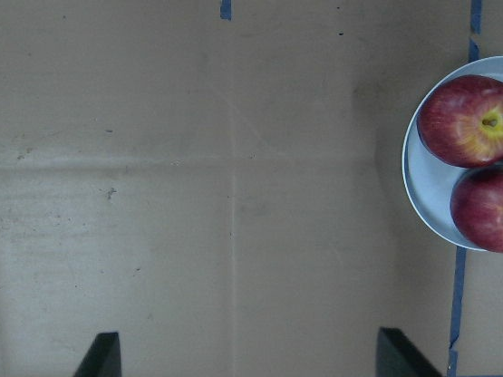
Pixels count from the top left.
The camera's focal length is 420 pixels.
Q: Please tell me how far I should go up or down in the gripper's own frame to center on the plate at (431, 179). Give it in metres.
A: Up 0.044m
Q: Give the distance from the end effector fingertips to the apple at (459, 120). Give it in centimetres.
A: About 28.0cm
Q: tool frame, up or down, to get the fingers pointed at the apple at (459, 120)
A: Up
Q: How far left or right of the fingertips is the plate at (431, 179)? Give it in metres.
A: Right 0.197m
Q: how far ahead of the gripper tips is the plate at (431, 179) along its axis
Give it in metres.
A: About 0.249m
